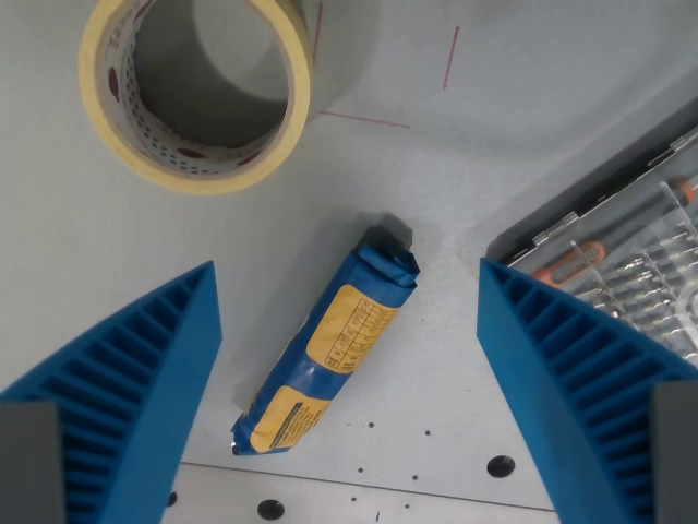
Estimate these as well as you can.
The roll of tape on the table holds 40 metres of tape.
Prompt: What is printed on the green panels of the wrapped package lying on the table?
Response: The panels are yellow, not green.

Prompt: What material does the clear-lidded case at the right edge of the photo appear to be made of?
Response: Plastic

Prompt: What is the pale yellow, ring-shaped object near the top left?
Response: It is a roll of tape.

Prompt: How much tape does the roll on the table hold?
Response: The roll holds 40 metres of tape.

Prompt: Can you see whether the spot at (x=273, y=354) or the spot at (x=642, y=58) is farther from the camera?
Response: The spot at (x=273, y=354).

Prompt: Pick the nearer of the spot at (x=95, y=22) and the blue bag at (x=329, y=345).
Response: The spot at (x=95, y=22).

